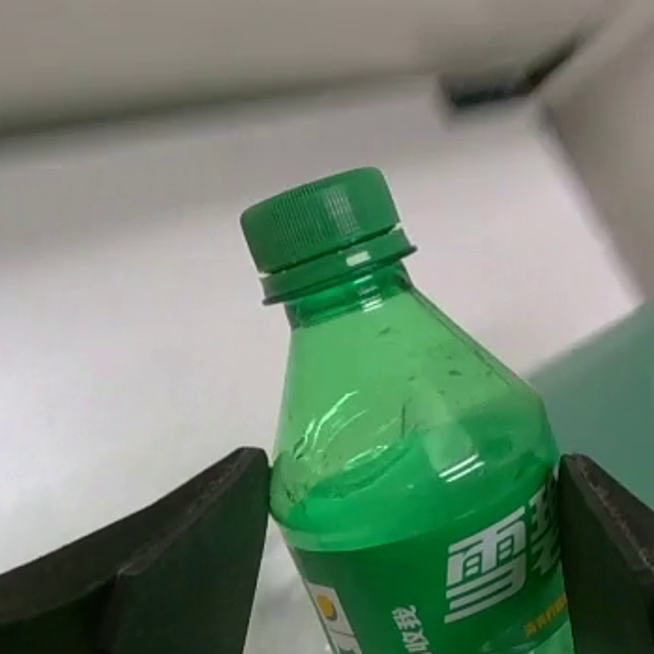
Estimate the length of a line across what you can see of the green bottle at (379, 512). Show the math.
Actual span ≈ 5.1 cm
Opposite edges: (281, 527), (552, 487)
Span in the image = √((552 − 281)² + (527 − 487)²) = 274 px
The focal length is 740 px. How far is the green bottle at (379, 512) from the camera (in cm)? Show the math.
Distance from the camera = focal length × actual span ÷ span in the image = 740 × 5.1 ÷ 274 = 13.8 cm
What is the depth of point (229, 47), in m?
0.43
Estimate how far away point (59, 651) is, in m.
0.07
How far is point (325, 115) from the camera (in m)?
0.55
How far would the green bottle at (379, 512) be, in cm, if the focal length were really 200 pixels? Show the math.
Distance from the camera = focal length × actual span ÷ span in the image = 200 × 5.1 ÷ 274 = 3.7 cm
